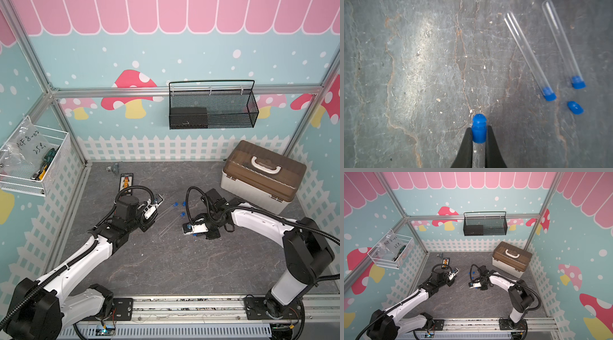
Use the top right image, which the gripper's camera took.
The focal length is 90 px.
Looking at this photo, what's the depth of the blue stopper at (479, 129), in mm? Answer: 92 mm
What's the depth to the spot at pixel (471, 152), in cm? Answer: 8.1 cm
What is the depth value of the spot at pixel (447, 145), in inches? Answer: 6.0 in
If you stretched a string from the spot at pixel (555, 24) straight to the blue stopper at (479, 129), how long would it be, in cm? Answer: 22.2 cm
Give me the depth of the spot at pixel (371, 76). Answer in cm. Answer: 13.5 cm
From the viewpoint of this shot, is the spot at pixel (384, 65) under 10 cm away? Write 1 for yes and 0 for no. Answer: 0
